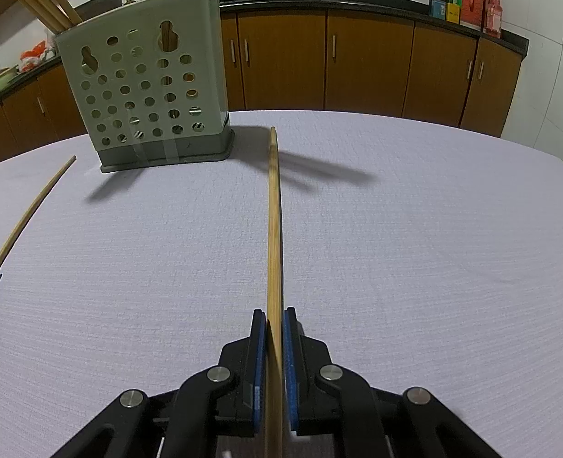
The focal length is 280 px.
The distance between the camera and the perforated grey plastic utensil holder at (151, 101) comes out to 19.2cm.
From the camera's viewpoint, the closer of the spot at (344, 135) and the spot at (496, 136) is the spot at (344, 135).
The actual distance between the spot at (496, 136) and the perforated grey plastic utensil holder at (151, 101) is close to 190.1cm.
